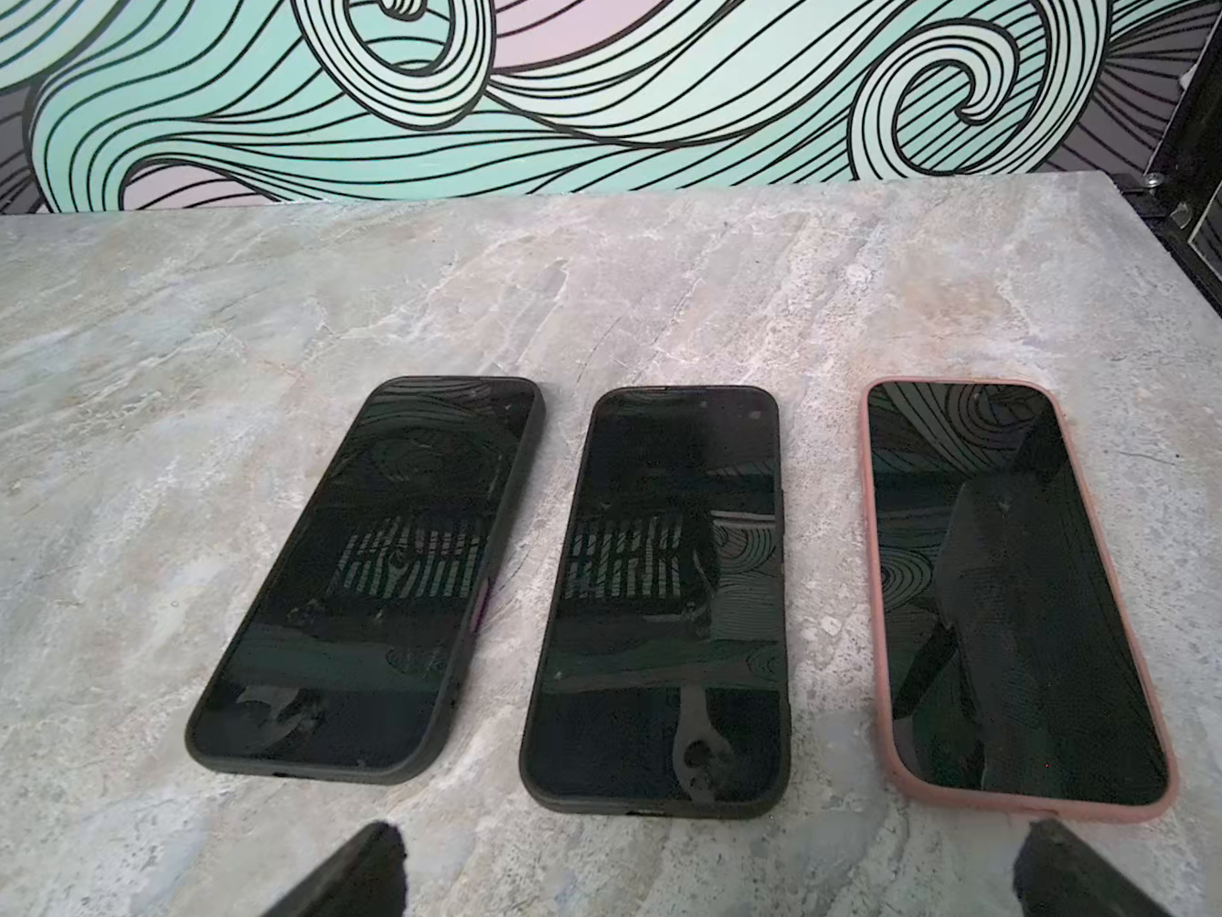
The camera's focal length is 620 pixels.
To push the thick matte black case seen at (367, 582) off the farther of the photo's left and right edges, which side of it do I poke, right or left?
left
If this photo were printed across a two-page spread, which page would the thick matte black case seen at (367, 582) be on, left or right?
left
